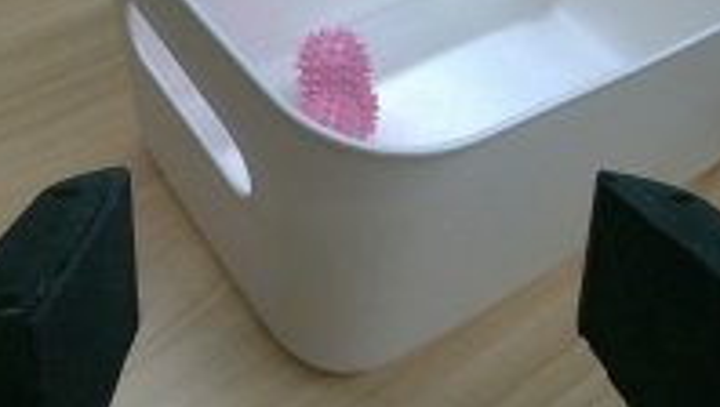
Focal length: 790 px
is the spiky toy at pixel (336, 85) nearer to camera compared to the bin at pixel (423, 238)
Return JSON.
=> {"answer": false}
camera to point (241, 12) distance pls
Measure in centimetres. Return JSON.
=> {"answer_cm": 35.4}
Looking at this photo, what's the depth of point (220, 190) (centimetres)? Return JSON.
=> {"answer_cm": 26.3}
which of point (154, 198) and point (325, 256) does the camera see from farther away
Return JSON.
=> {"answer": "point (154, 198)"}
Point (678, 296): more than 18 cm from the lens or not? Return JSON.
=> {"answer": false}
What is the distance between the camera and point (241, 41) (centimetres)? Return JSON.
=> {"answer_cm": 36.6}
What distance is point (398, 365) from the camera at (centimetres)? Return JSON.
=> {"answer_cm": 31.3}
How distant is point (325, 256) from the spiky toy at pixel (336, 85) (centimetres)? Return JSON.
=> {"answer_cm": 11.9}
